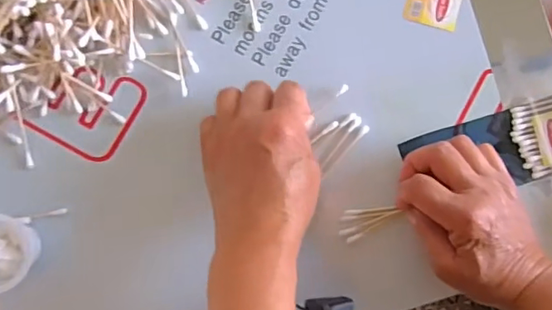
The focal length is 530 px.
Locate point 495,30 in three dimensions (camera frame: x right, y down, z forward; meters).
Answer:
(0.177, -0.100, 0.391)

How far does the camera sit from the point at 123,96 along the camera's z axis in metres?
0.45

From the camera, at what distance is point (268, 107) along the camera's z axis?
369mm

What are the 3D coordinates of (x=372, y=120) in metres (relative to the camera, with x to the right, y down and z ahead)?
(0.079, -0.028, 0.414)

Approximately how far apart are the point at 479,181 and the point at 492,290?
74mm

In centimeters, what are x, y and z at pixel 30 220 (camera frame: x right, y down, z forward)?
(-17.6, 4.6, 45.2)

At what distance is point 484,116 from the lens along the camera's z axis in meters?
0.40

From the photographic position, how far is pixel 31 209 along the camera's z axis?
18.03 inches

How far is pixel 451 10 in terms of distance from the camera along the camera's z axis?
399mm

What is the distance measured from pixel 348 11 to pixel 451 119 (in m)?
0.12

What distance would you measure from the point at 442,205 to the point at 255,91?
0.508ft

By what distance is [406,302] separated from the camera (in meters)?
0.43

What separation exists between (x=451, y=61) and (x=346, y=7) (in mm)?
96

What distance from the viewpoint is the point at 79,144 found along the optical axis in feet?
1.48

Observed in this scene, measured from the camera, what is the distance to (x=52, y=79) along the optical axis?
44.9 centimetres

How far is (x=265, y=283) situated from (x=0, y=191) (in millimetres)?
241

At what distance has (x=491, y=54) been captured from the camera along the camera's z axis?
39.3cm
